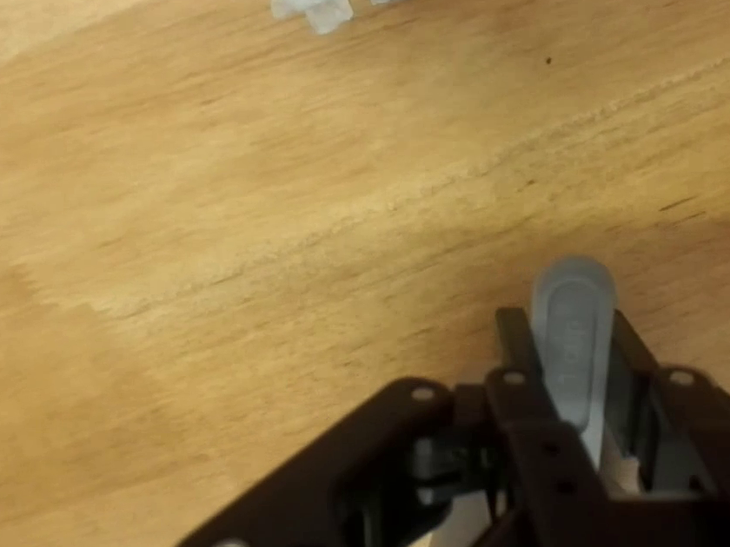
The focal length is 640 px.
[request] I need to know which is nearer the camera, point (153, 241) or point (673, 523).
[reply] point (673, 523)
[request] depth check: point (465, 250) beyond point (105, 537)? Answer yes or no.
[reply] No
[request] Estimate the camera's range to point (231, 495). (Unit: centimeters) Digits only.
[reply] 26.6
